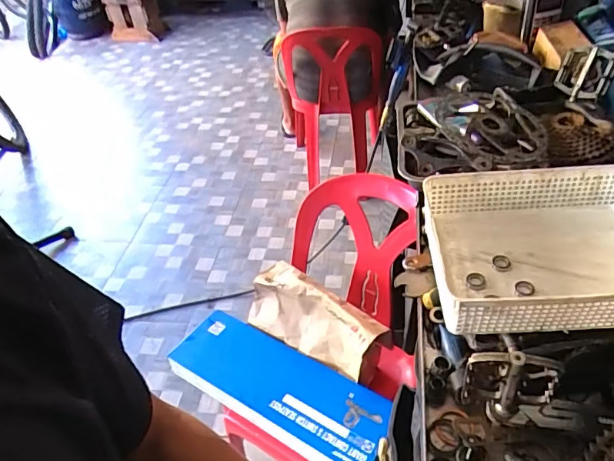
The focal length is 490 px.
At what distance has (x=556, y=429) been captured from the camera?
0.539 m

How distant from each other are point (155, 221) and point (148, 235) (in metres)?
0.075

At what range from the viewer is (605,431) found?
0.530m

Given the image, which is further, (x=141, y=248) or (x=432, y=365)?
(x=141, y=248)

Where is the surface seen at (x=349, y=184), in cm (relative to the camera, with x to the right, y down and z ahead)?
(9.7, -10.4, 109.5)

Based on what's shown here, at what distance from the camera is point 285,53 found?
1.927 meters

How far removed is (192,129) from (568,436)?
2603 mm

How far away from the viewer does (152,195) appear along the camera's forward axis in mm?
2454

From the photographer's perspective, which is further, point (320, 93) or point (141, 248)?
point (141, 248)

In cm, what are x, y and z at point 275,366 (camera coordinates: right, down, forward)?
(-6.9, 30.2, 110.2)

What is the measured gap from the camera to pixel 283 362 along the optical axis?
110.7 centimetres

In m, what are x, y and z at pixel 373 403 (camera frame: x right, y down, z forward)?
(0.135, 0.349, 0.985)

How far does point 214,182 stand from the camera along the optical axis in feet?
7.994

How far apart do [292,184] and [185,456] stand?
1.987 metres

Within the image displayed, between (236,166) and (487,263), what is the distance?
1929 millimetres

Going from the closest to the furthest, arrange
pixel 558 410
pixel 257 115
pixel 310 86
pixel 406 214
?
pixel 558 410, pixel 406 214, pixel 310 86, pixel 257 115

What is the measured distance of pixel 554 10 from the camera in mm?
1188

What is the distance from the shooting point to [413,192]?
1047 millimetres

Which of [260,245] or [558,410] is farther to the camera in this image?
[260,245]

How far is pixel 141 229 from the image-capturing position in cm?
230.9

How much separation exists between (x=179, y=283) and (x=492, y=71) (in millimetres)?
1396

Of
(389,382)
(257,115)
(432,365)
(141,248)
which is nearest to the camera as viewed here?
(432,365)

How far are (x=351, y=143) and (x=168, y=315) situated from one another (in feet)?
4.019
